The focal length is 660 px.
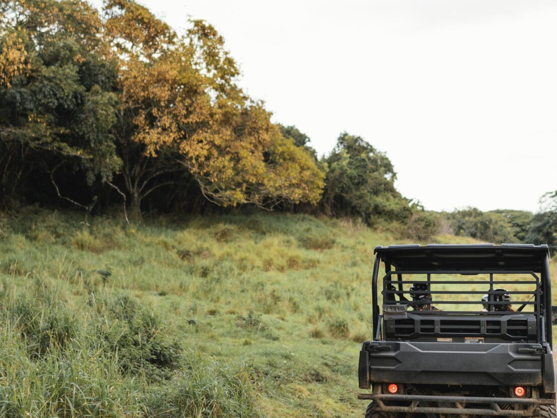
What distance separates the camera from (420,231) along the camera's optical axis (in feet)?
151

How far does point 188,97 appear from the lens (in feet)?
87.8

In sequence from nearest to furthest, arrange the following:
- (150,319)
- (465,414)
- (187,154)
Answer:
(465,414)
(150,319)
(187,154)

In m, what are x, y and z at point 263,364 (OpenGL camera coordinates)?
(-0.26, -2.62, -10.94)

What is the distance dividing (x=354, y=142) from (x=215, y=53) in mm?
29734

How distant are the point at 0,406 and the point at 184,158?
78.3 feet

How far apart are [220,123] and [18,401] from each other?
23587 millimetres

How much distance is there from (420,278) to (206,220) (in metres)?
22.3

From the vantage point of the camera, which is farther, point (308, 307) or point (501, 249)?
point (308, 307)

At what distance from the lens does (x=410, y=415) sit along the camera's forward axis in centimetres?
704

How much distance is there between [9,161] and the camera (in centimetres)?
2479

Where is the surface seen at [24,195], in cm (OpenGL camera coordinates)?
(-1110, 57, -2841)

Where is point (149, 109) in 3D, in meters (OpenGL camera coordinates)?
(-5.20, 3.95, -26.44)

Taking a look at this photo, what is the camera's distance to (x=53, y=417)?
5.37 metres

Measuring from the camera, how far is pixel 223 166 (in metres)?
27.1

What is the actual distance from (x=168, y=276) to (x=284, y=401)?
34.2 feet

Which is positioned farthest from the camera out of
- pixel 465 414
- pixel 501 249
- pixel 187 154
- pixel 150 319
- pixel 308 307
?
pixel 187 154

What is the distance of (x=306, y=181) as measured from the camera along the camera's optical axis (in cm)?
3299

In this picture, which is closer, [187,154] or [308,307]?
[308,307]

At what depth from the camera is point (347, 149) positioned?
55.2m

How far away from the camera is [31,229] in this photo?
22.2 meters

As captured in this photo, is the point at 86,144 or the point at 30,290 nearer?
the point at 30,290

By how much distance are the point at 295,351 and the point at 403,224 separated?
3415 centimetres
